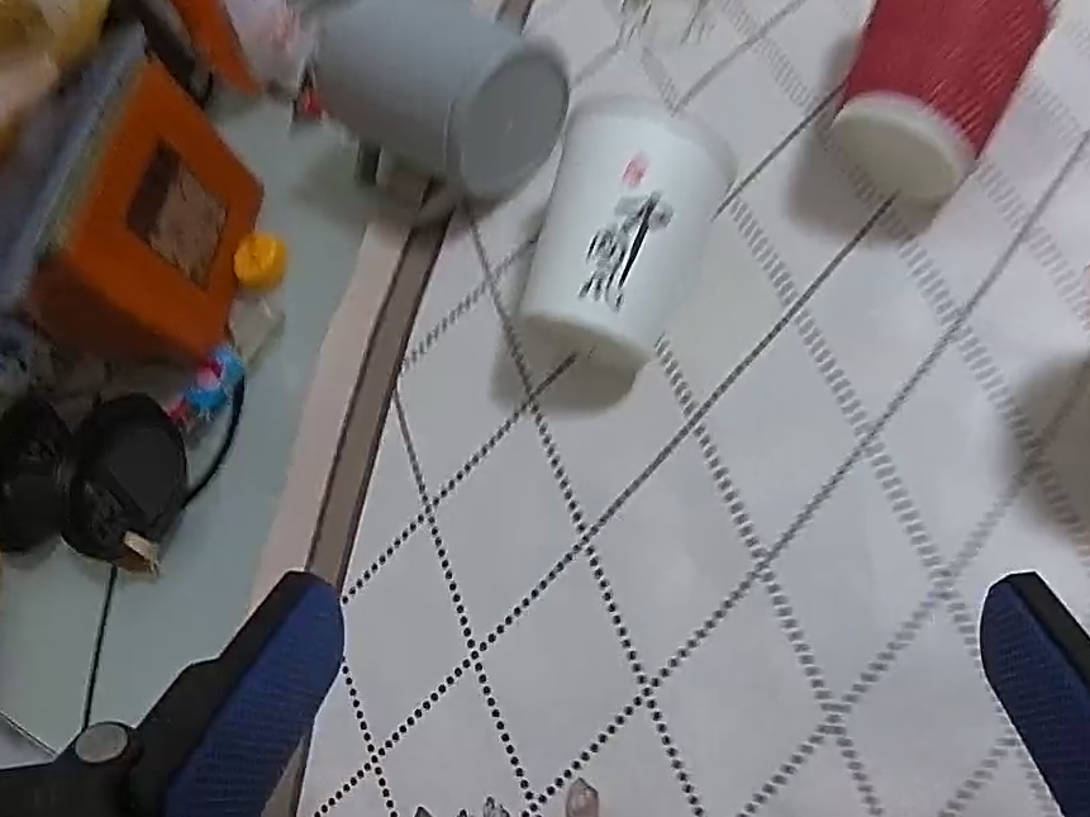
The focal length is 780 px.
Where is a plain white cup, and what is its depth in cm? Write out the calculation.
Position in the image: (639, 185)
Edge pixels: (550, 201), (698, 261)
Size in the image = sqrt((698 - 550)**2 + (261 - 201)**2) = 160 px
Real size ~ 6.1 cm
Distance from the camera = focal length * real size / size in the image = 780 * 6.1 / 160 = 29.7 cm
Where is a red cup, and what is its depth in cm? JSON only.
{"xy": [956, 25], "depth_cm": 29.2}
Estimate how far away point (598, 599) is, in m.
0.283
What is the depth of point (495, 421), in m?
0.320
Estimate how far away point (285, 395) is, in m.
0.348
